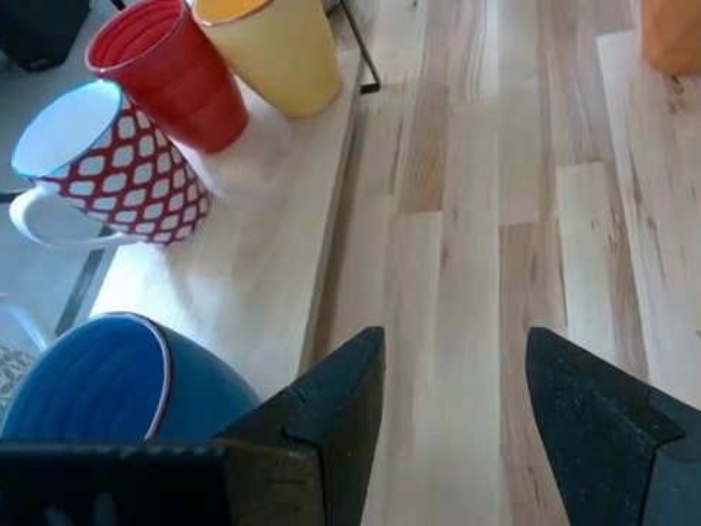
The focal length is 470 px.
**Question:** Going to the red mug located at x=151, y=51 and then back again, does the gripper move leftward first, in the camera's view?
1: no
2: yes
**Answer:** 2

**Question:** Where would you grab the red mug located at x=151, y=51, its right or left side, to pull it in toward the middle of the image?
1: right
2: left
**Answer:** 1

